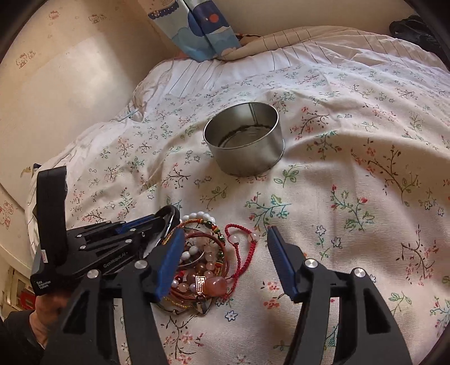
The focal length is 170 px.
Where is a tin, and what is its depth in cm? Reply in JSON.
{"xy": [250, 160], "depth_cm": 19.2}
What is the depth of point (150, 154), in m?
0.368
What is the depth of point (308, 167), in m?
0.165
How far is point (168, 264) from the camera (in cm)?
8.0
